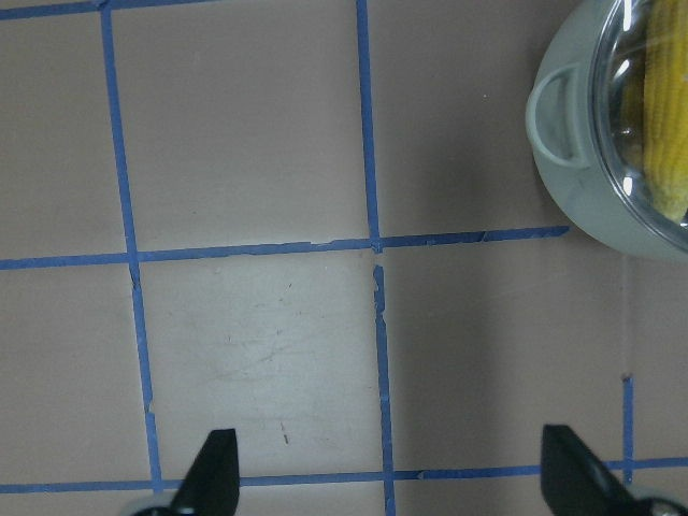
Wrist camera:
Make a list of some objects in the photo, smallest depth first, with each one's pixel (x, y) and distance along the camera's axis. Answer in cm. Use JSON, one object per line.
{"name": "gray pot", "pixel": [575, 140], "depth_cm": 34.4}
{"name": "yellow corn", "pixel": [665, 86], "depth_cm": 37.4}

